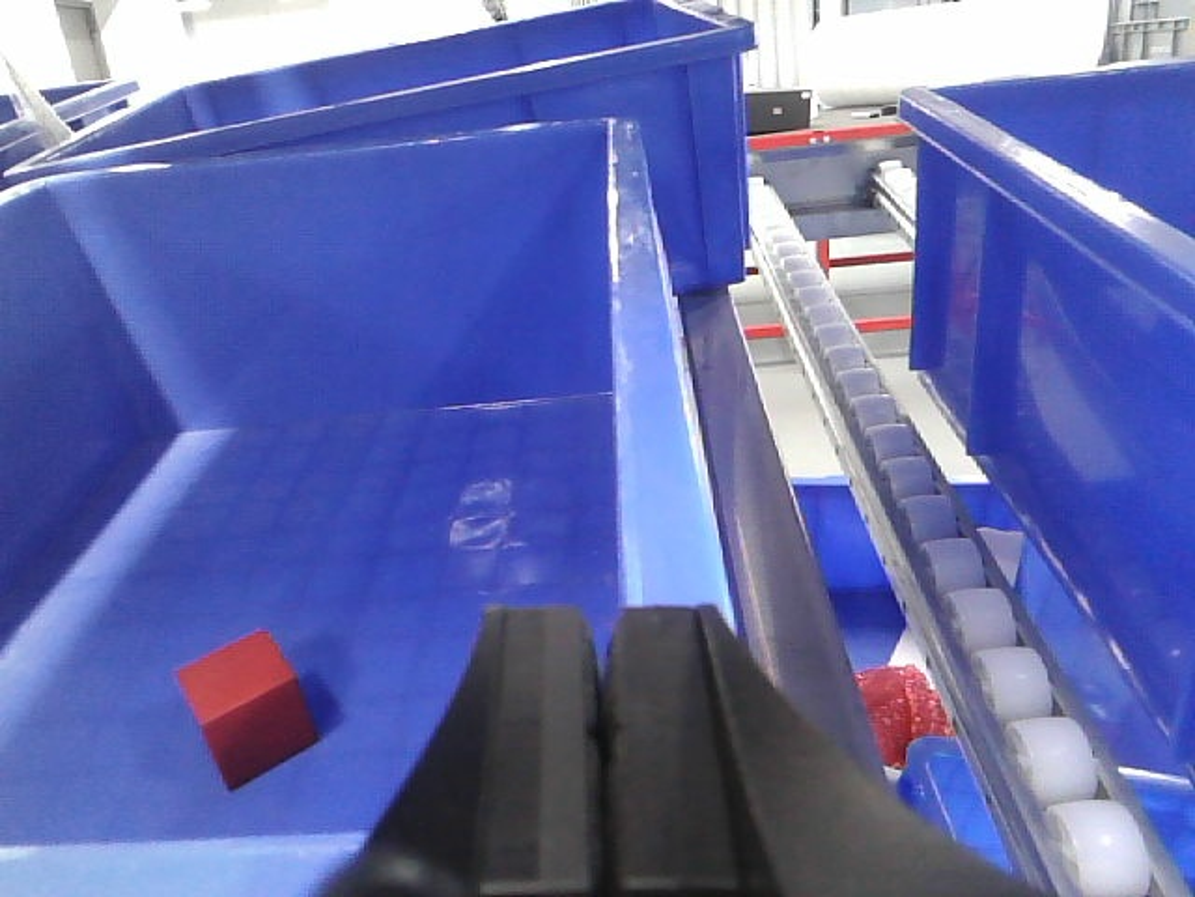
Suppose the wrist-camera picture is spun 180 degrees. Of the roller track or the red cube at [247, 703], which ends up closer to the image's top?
the red cube
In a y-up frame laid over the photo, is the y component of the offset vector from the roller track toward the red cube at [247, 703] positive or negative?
negative
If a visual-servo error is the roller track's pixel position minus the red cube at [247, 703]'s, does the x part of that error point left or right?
right
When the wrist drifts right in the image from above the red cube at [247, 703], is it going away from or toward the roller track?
toward
